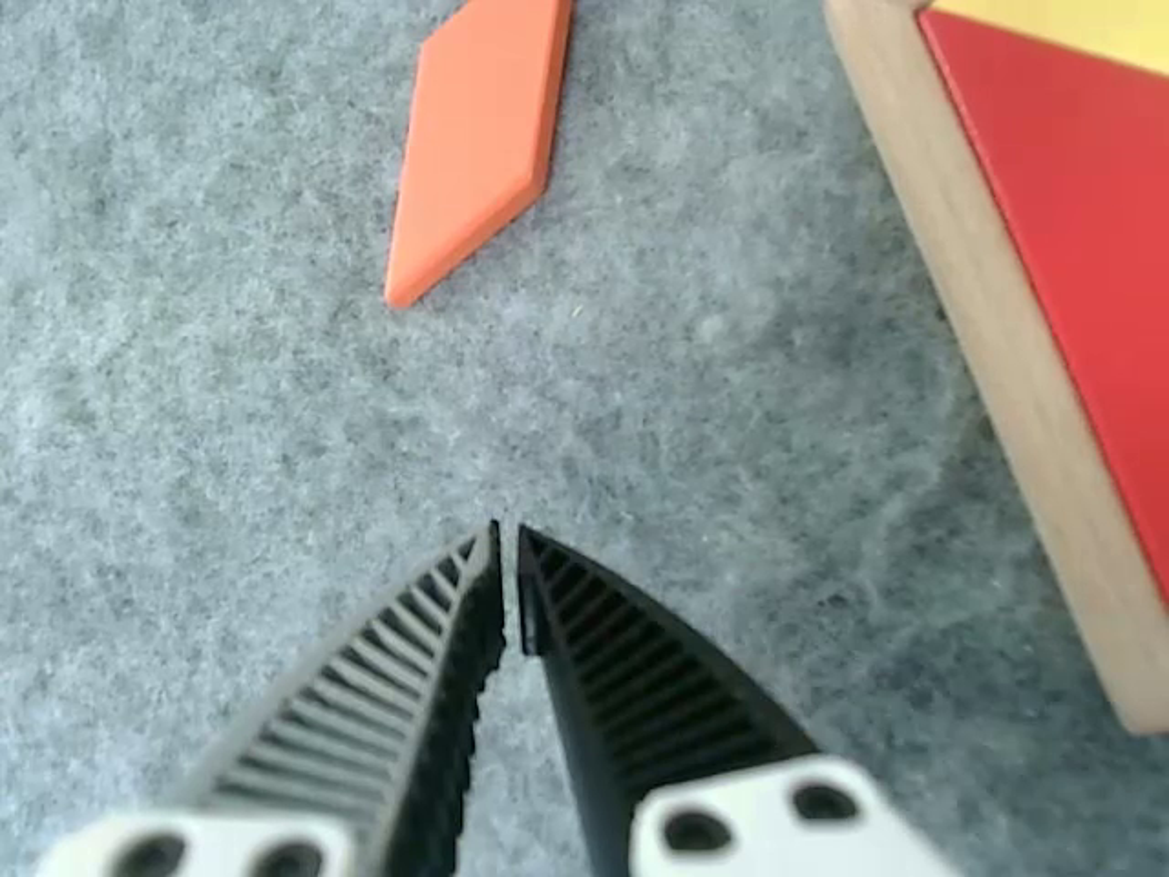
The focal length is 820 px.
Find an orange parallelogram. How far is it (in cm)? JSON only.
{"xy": [479, 130], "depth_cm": 14.3}
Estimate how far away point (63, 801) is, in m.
0.17
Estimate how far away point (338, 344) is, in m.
0.16
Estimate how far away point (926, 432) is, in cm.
12.9
